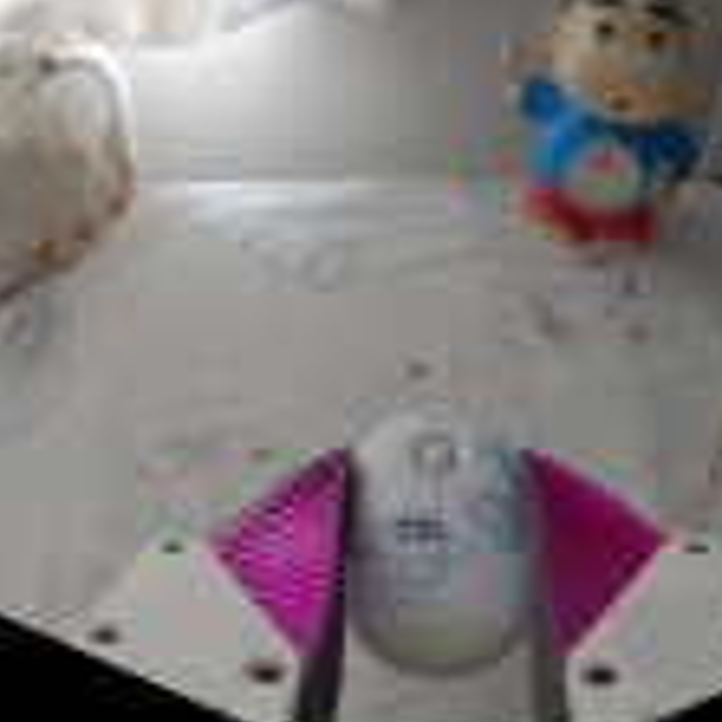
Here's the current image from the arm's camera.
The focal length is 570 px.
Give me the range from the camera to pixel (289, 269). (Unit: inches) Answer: 16.5 in
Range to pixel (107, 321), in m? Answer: 0.374 m
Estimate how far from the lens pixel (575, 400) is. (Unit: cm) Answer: 32.8 cm
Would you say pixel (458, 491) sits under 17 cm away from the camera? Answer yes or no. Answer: yes
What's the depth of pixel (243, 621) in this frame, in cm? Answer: 8.7 cm
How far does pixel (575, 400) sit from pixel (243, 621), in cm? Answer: 28.4 cm
